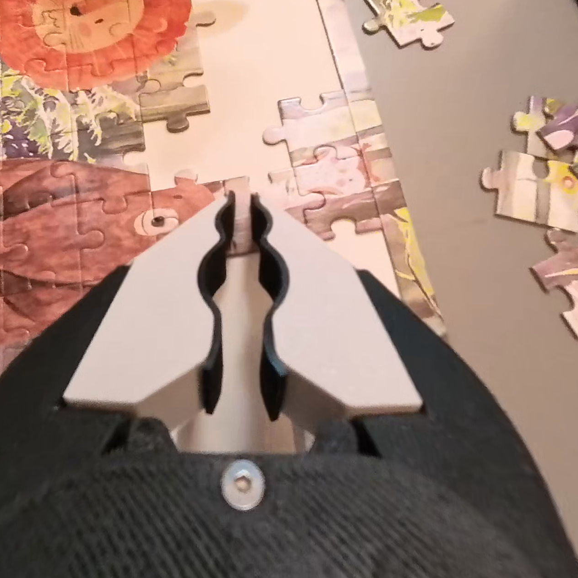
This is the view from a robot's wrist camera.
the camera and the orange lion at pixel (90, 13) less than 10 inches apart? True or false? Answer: true
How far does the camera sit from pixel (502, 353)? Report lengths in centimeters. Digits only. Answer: 16
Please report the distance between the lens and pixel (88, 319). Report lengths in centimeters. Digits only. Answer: 8
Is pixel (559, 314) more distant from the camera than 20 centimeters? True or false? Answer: false
